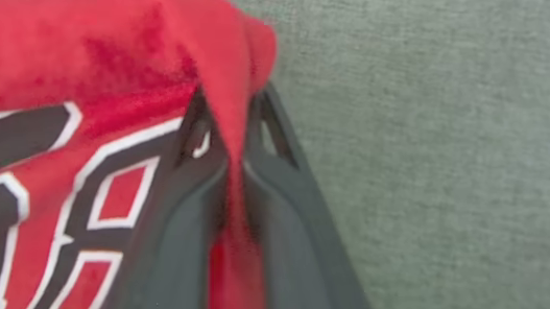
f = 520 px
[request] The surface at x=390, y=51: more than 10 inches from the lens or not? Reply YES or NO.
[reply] NO
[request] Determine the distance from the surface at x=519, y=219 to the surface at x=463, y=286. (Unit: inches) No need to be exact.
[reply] 1 inch
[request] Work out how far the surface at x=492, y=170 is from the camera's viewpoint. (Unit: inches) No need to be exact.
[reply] 6 inches
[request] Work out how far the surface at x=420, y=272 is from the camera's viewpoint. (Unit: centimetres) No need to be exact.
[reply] 14 centimetres
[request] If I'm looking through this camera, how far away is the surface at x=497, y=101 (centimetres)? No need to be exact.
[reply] 14 centimetres
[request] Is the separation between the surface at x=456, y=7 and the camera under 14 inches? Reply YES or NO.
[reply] YES
